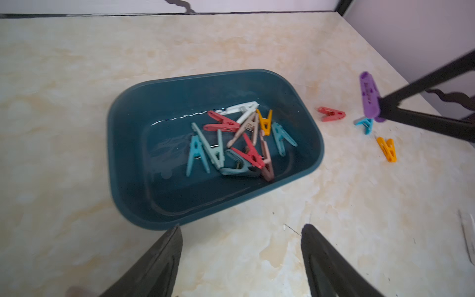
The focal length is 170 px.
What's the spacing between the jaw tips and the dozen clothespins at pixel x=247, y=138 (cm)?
15.8
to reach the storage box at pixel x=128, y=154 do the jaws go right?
no
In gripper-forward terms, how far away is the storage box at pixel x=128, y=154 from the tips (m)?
0.105
